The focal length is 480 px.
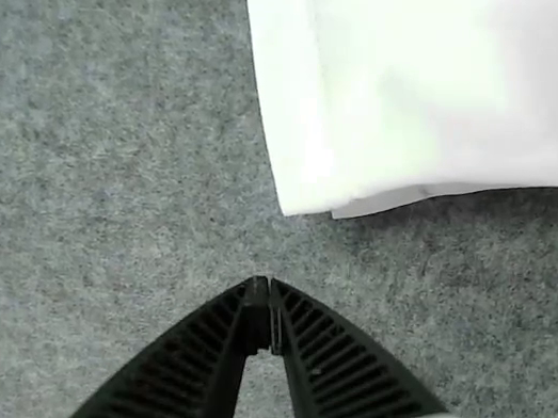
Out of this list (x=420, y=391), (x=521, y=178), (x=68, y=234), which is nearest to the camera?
(x=420, y=391)

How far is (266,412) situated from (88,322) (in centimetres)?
7.4

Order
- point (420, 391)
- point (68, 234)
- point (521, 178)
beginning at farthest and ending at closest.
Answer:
point (68, 234) > point (521, 178) > point (420, 391)

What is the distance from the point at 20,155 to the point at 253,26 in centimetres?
9.2

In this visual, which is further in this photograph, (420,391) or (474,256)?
(474,256)

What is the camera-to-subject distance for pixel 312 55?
0.145 metres

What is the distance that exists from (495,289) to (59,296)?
0.153 m

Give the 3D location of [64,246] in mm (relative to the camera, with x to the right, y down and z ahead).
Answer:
(-77, 14, 176)

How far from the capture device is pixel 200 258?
0.554 ft

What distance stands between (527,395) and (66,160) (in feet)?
0.577

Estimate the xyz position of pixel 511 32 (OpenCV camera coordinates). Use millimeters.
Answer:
(65, -50, 136)

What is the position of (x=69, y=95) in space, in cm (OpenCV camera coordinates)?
(-6.9, -3.7, 16.1)

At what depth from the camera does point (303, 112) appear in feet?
0.486

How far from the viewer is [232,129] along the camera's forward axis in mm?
156

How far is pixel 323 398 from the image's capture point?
8.9 centimetres

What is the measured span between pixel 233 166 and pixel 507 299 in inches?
3.90

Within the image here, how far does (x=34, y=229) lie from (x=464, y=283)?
0.491ft

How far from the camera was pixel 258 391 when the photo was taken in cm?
17.9

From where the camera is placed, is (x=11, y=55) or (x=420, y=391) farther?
(x=11, y=55)

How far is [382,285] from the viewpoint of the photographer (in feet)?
0.530

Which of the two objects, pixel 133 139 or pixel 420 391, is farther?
pixel 133 139

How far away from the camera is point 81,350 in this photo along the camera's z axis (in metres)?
0.186

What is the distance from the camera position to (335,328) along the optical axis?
4.27 inches
